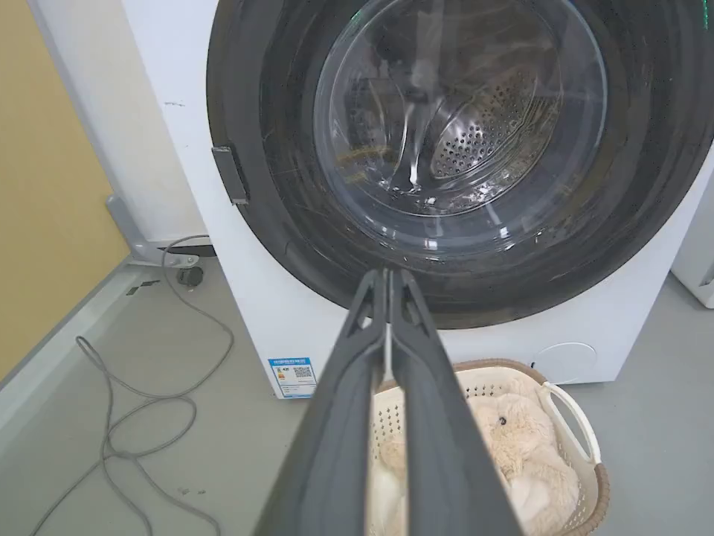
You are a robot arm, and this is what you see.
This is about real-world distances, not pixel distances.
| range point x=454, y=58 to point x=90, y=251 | 1.016 m |
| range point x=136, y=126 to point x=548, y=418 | 1.083 m |
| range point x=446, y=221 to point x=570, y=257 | 0.158 m |
